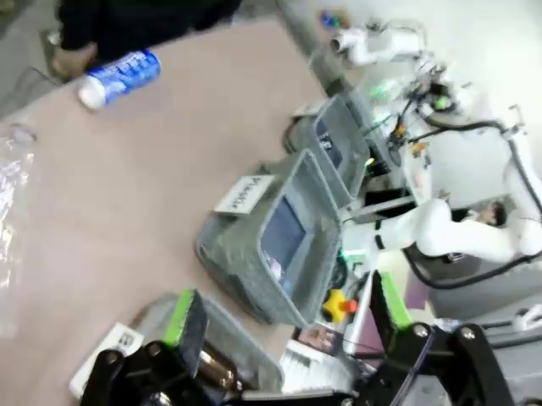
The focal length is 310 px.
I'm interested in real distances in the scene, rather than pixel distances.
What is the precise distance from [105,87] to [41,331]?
321mm

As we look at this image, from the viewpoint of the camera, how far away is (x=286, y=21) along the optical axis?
2.89m

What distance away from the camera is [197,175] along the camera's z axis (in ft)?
1.66

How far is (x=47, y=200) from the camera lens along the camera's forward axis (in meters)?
0.31

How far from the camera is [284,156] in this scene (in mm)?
720

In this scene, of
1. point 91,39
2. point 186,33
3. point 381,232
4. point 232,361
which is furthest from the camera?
point 381,232

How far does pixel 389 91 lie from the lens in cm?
234.9

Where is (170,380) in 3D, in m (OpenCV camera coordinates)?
(-0.033, 0.056, 0.085)

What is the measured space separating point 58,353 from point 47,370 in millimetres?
26

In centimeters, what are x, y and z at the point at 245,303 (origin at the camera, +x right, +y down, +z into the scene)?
(-4.3, 15.5, 48.2)

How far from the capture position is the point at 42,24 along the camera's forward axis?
1.00 m

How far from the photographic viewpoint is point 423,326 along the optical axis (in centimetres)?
9.4

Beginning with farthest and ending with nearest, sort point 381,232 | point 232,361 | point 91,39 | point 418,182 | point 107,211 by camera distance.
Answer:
point 418,182 → point 381,232 → point 91,39 → point 232,361 → point 107,211

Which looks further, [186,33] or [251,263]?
[186,33]

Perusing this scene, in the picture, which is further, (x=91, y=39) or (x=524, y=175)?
(x=524, y=175)

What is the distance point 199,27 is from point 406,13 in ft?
9.68

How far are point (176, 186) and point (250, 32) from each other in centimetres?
52.6

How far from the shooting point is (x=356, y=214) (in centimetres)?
236.2

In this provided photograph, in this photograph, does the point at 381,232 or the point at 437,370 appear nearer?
the point at 437,370

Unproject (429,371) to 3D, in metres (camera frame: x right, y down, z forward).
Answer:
(0.057, 0.059, 0.090)

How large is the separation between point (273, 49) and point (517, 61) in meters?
3.07

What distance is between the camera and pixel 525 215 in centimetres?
69.4

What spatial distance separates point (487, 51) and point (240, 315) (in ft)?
11.24
